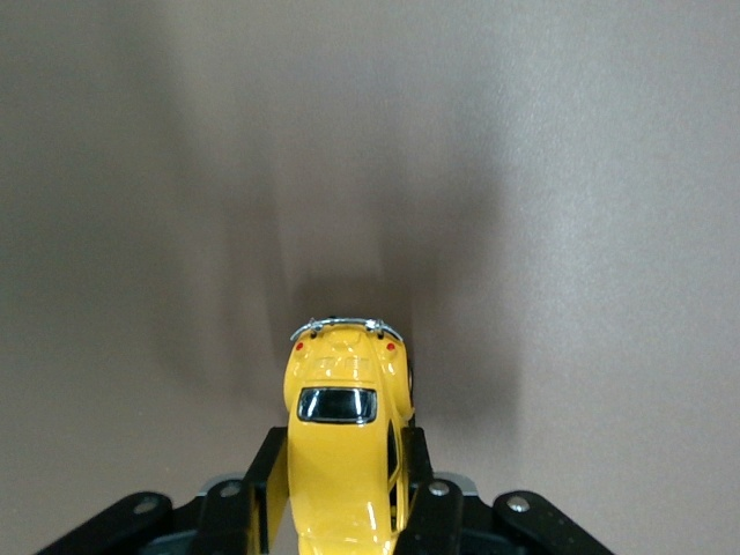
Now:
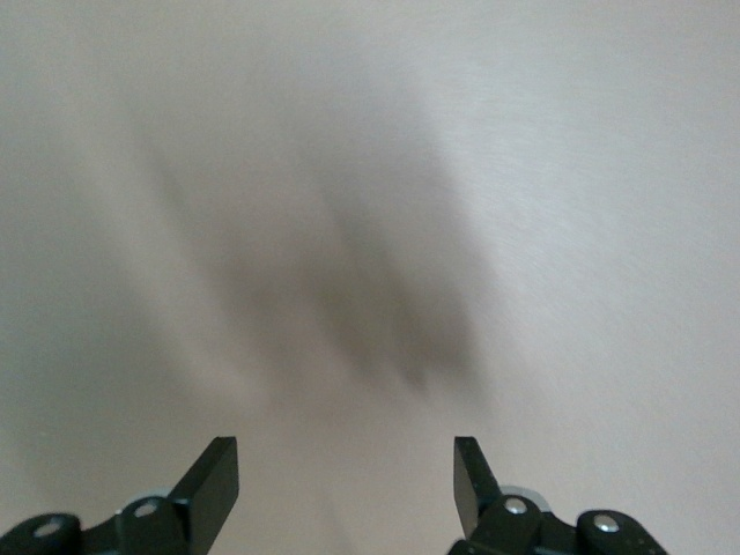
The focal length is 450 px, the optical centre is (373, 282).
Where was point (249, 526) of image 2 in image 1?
[167, 41]
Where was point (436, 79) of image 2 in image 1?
out of view
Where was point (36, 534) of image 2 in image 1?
on the gripper
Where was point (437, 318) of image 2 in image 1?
out of view
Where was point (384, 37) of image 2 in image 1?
out of view
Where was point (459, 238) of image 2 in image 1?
out of view
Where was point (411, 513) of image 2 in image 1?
[413, 81]
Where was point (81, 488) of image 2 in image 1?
out of view
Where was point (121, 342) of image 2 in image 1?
out of view
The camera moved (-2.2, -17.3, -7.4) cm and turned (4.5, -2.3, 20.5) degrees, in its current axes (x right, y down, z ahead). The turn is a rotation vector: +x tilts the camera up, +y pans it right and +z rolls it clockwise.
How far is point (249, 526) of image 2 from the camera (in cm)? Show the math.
Same point in image 1: (167, 41)
Lens distortion: small
With the camera's turn undone = (167, 41) rotated by (-4.5, 2.3, -20.5) degrees = (133, 167)
Parallax in y = 167 − 526 = -359 px
Pixels from centre = 167 − 282 = -115 px
Depth = (focal length × move down − pixels from centre × move ahead) ÷ parallax = (450 × (-17.3) − (-115) × (-7.4)) ÷ (-359) = (-7785 − 851) ÷ (-359) = -8636 ÷ (-359) = 24.1 cm
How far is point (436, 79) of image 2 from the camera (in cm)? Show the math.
Same point in image 1: out of view, so can't triangulate
Depth ≈ 18.2 cm
